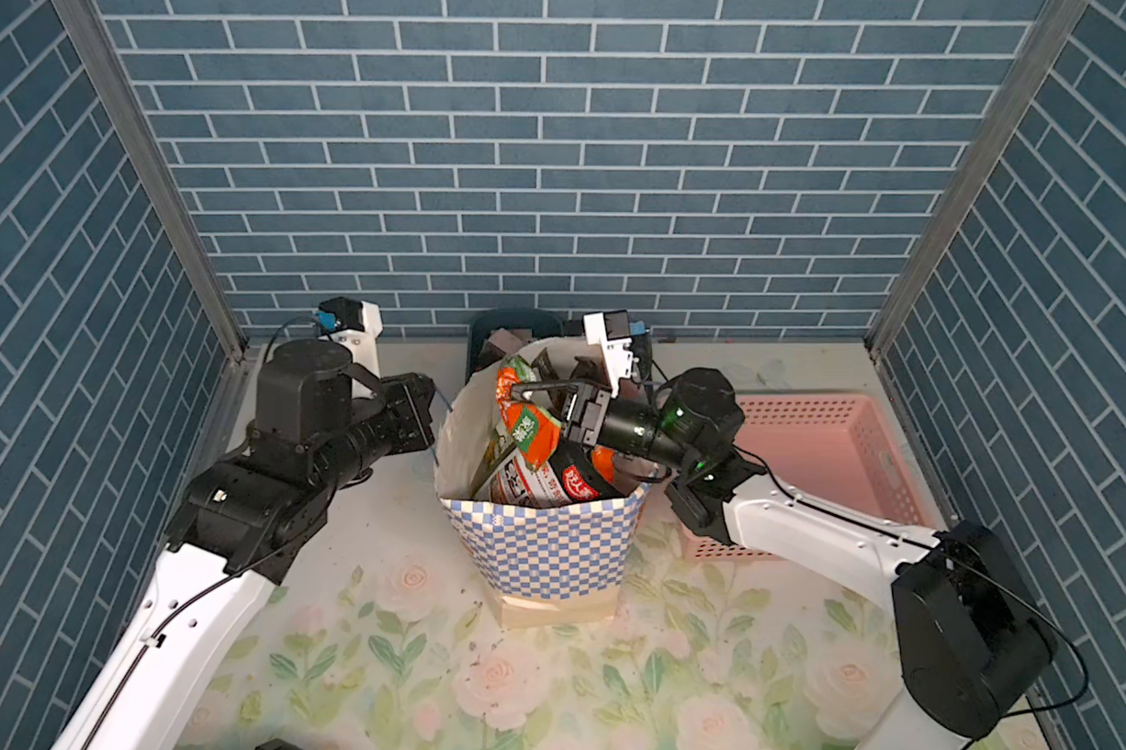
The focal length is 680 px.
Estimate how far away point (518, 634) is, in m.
0.892
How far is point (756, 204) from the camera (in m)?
1.062
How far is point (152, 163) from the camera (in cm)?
97.3
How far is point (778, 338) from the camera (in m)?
1.285
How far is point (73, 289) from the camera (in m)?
0.833
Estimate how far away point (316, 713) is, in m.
0.828
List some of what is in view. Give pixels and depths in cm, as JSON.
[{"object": "teal plastic bin", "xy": [512, 318], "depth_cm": 120.9}]
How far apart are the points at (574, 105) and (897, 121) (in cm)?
45.9
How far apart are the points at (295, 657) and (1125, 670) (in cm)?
97.5
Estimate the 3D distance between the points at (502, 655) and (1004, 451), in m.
0.754
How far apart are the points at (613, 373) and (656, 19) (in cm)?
48.0
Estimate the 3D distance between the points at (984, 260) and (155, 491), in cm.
128.7
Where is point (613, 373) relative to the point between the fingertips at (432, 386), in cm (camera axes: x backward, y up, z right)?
-0.8, 1.4, 18.7
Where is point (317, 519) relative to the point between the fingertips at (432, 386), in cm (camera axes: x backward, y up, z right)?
19.9, -10.1, -5.5
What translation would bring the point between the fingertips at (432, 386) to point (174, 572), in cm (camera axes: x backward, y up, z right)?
25.6, -12.5, -12.9
